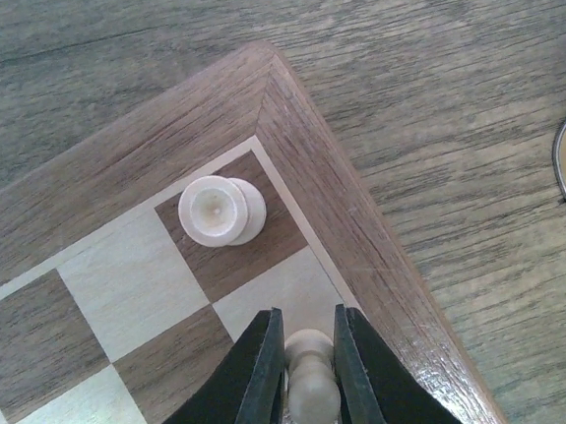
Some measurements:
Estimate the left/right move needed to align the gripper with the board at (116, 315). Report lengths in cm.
It comes to 5.2 cm to the left.
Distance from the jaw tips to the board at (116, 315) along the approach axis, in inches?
About 0.3 in along the axis.
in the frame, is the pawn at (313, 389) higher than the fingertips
No.
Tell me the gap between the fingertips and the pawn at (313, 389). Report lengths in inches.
I'd put it at 0.8 in.
